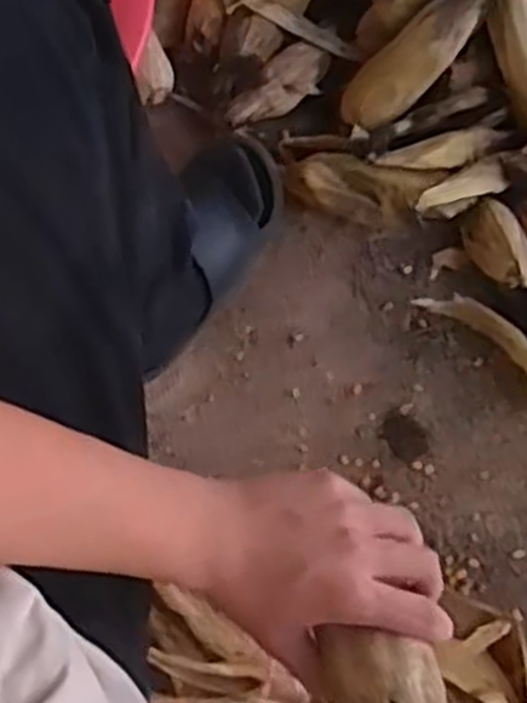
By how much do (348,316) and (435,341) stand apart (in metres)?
0.098

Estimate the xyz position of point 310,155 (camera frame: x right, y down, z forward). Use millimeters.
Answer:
(52, -218, 1026)

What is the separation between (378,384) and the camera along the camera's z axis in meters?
1.015

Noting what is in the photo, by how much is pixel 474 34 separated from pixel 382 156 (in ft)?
0.649

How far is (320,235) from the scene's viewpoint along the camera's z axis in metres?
1.051

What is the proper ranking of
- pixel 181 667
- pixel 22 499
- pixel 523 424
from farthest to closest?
pixel 523 424 > pixel 181 667 > pixel 22 499

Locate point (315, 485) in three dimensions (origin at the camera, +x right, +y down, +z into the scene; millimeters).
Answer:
(27, 71, 504)

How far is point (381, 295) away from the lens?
1042 millimetres

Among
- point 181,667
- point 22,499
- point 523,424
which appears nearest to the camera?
point 22,499

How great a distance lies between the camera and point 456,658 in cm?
83.3

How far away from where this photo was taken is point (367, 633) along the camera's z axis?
48.2cm

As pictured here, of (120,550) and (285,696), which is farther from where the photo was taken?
(285,696)

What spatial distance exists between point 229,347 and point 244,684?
0.353 meters

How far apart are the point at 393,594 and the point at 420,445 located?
0.532 metres

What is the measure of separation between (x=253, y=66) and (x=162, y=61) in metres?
0.103

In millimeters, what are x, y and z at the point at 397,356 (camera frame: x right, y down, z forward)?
(145, 5, 1025)

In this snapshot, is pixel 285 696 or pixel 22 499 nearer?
pixel 22 499

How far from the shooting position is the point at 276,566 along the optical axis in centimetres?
47.6

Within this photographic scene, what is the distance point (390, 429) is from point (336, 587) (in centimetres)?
53.7

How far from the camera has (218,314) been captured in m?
1.025

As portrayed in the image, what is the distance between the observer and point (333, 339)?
102.3 centimetres

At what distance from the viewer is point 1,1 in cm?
49.3

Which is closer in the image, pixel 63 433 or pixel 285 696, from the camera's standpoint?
pixel 63 433
